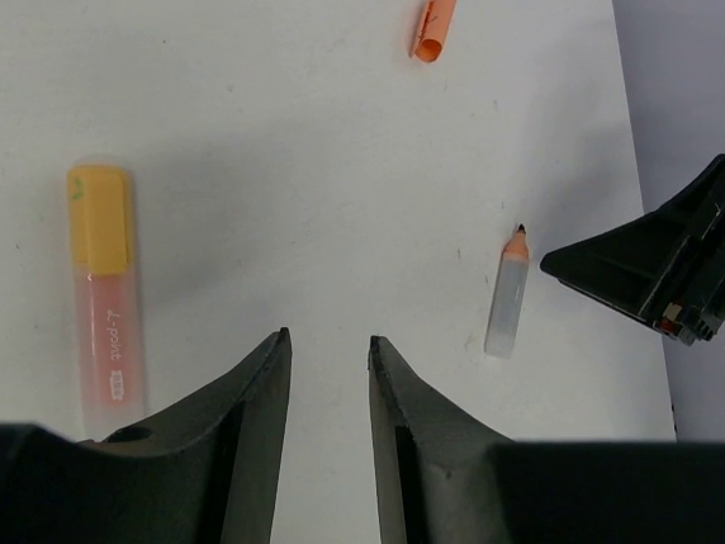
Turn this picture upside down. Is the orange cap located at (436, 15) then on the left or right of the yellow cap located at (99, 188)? left
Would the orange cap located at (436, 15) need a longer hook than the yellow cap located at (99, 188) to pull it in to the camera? yes
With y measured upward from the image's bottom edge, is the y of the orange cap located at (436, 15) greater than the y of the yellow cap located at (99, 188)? yes
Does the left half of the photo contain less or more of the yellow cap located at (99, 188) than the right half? more
